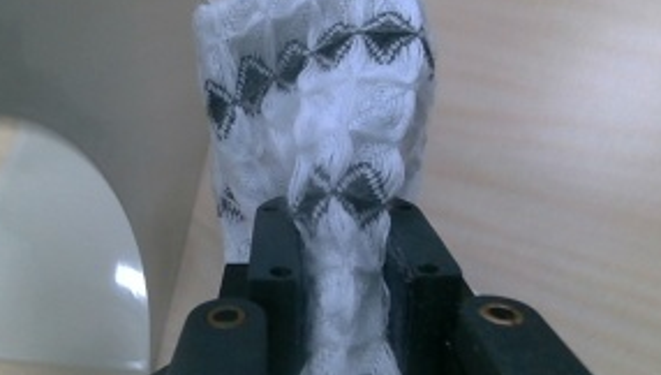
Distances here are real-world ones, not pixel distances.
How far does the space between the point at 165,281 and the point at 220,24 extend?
0.098m

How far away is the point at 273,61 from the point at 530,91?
6.02 inches

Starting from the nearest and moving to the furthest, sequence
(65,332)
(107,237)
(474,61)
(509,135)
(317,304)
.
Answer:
(317,304) < (65,332) < (107,237) < (509,135) < (474,61)

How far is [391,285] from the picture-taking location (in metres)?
0.085

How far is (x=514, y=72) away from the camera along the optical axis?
229 millimetres

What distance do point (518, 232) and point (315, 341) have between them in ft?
0.404

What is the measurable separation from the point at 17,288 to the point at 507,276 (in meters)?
0.169

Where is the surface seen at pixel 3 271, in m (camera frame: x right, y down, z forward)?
(-0.118, 0.030, 0.170)

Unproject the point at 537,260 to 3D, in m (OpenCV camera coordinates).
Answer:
(0.070, 0.025, 0.177)

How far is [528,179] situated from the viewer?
0.196 metres

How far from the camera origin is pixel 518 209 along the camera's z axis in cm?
18.8

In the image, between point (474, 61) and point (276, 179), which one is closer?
point (276, 179)

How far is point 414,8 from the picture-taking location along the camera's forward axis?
99 millimetres

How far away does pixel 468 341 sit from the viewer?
70 mm

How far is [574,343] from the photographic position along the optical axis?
16.1 centimetres

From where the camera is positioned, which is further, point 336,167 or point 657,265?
point 657,265

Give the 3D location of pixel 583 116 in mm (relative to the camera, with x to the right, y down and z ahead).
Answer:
(102, -28, 214)

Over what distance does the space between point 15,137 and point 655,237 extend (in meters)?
0.252

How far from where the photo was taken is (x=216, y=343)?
0.063 meters

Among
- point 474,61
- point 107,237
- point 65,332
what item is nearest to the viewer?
point 65,332

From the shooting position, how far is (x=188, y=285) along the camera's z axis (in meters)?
0.168

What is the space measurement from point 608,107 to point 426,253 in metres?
0.172

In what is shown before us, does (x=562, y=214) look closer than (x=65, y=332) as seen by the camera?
No
